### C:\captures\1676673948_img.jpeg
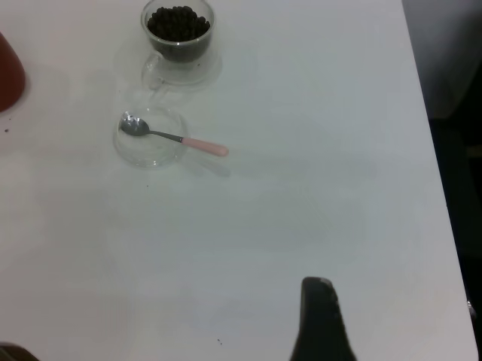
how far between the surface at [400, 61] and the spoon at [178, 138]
315 millimeters
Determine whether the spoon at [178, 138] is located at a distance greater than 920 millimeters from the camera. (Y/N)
N
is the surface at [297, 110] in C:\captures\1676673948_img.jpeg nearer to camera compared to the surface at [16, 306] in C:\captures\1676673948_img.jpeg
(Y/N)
N
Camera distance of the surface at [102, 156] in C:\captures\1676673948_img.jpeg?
525 millimeters
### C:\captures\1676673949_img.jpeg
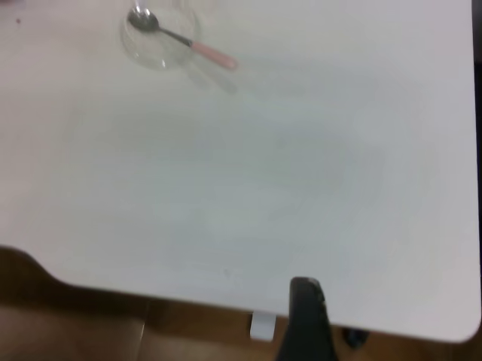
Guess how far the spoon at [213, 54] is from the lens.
501 millimeters
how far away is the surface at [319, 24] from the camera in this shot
522 millimeters
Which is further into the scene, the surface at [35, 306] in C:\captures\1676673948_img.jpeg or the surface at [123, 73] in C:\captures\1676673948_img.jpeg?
the surface at [123, 73] in C:\captures\1676673948_img.jpeg
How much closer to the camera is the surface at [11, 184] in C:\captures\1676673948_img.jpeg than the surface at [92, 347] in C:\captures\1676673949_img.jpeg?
504 millimeters
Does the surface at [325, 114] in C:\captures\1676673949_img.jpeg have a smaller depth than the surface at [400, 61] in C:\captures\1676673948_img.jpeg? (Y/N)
Y
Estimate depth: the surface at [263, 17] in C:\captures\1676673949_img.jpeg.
519 millimeters
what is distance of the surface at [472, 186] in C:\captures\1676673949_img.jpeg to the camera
478 millimeters
